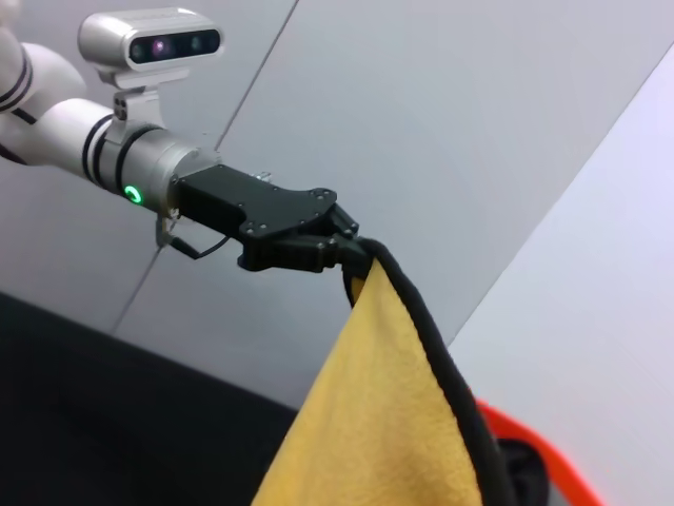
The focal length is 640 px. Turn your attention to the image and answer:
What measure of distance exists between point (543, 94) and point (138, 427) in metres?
0.562

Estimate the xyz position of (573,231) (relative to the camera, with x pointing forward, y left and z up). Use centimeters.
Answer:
(75.5, -27.0, 2.8)

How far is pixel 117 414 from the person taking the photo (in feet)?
1.999

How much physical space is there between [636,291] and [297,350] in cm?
39.6

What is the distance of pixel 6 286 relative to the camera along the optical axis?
0.691m

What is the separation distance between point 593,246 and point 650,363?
160mm

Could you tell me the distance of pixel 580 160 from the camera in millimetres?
779

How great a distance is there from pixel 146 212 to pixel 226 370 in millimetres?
223

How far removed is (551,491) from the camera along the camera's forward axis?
2.018ft

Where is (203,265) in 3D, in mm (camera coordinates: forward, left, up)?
(737, 162, -12)

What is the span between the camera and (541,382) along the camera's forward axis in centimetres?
70.7

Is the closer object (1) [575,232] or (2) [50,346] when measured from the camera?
(2) [50,346]

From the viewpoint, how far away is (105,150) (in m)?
0.421

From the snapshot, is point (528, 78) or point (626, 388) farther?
point (528, 78)

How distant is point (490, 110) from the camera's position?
2.393ft

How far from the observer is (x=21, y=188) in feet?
2.174

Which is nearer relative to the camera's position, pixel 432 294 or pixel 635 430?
pixel 635 430
